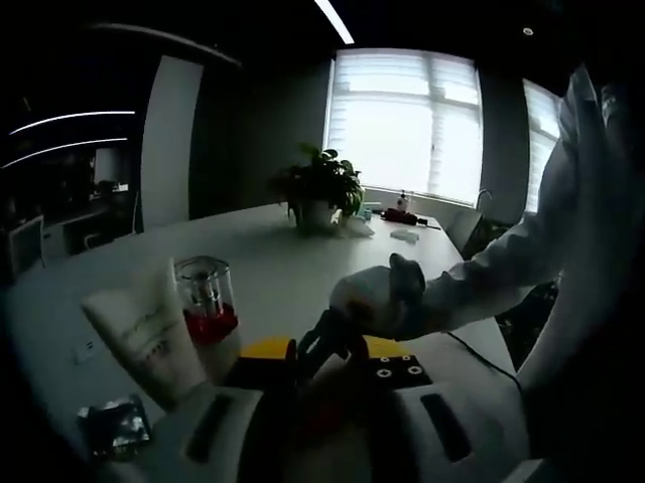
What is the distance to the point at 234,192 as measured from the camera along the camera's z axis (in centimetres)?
279.4

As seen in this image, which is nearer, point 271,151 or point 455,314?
point 455,314

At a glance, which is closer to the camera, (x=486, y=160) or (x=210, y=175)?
(x=486, y=160)

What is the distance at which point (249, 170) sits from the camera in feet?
8.582

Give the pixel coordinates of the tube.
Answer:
(141,332)

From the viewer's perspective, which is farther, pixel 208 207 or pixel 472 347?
pixel 208 207

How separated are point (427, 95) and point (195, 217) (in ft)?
10.729

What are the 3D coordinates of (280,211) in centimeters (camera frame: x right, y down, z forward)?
(-26.4, -17.4, 120.8)

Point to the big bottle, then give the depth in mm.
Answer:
[205, 307], 118 mm

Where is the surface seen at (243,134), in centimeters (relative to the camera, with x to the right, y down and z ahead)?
(-114.5, -148.8, 251.0)

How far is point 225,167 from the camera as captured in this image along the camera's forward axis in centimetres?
269.0

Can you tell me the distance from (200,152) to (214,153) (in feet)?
0.747

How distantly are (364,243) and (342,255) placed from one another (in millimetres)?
163

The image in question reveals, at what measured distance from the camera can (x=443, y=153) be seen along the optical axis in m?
1.825

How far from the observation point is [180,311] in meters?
0.094

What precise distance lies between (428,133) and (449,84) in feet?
2.372

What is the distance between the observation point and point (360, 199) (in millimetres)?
855

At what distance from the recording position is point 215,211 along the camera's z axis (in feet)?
9.086

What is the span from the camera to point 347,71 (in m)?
1.956
